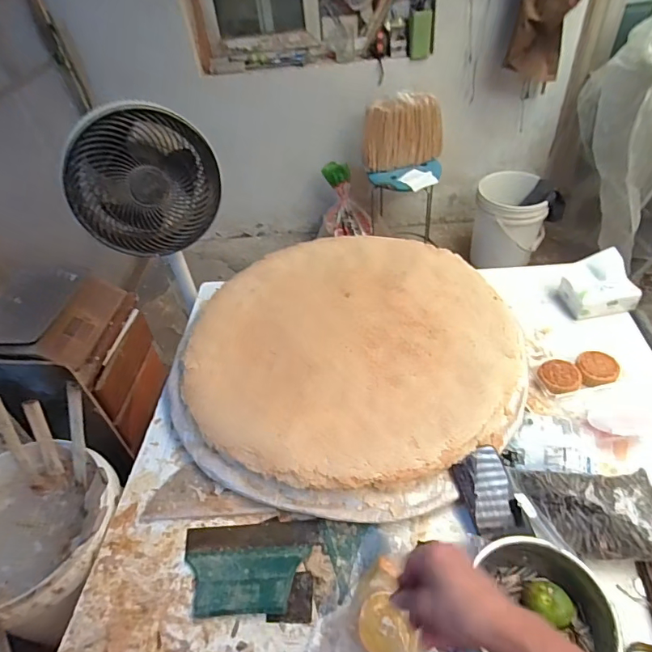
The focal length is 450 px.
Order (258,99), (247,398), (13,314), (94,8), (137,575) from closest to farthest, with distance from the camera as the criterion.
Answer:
1. (137,575)
2. (247,398)
3. (13,314)
4. (94,8)
5. (258,99)

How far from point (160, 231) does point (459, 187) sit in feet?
5.749

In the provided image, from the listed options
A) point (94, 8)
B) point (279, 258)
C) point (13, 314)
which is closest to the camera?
point (279, 258)

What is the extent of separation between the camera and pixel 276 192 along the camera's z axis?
228.4 centimetres

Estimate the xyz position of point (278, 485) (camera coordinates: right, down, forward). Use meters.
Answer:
(-0.074, 0.250, 0.710)

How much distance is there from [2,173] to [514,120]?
2011 millimetres

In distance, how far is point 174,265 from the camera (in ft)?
3.769

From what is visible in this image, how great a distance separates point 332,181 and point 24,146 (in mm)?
1173

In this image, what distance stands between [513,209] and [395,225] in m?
0.679

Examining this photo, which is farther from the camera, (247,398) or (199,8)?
(199,8)

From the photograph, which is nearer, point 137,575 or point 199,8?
point 137,575

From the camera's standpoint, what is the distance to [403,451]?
27.12 inches

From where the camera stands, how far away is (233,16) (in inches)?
72.80

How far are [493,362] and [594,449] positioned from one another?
7.67 inches

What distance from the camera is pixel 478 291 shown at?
0.910 metres

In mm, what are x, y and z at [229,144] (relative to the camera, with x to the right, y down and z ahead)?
(-456, -857, 2145)

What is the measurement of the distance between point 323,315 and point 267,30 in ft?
5.186

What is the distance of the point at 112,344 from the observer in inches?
53.64

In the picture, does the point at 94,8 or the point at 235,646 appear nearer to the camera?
the point at 235,646

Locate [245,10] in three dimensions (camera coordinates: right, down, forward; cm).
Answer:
(-32.6, -127.9, 184.1)

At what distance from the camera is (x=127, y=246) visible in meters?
0.917

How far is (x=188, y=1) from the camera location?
179.5 centimetres

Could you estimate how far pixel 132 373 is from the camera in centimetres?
144.9
